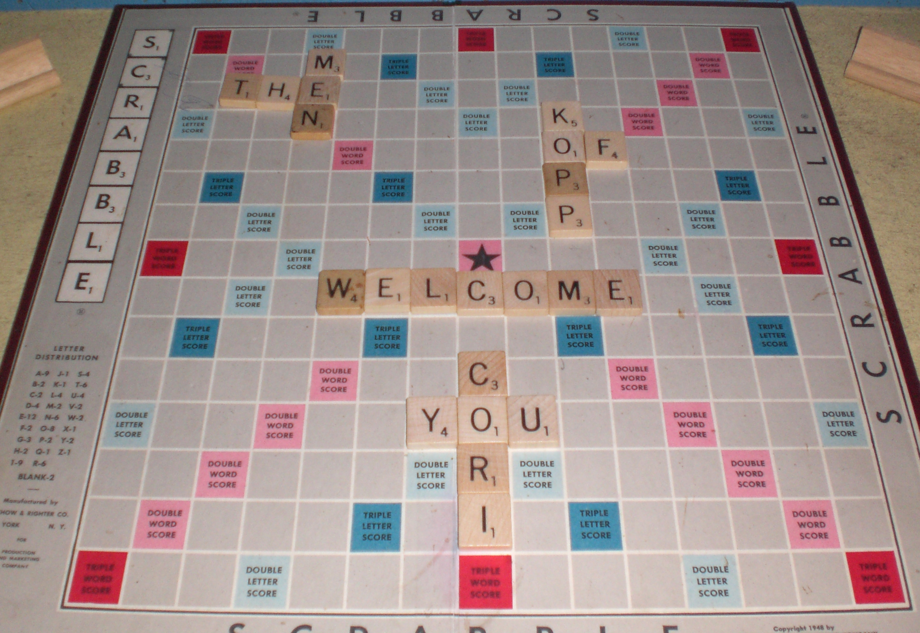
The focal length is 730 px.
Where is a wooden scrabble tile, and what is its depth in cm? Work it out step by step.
Location: (484, 521)
Opposite edges: (457, 522), (511, 520)
Size in the image = √((511 − 457)² + (522 − 520)²) = 54 px
Physical size ≈ 1.9 cm
Distance = focal length × physical size ÷ size in the image = 730 × 1.9 ÷ 54 = 25.7 cm
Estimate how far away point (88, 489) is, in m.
0.27
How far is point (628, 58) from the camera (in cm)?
34.4
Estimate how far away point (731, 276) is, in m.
0.30
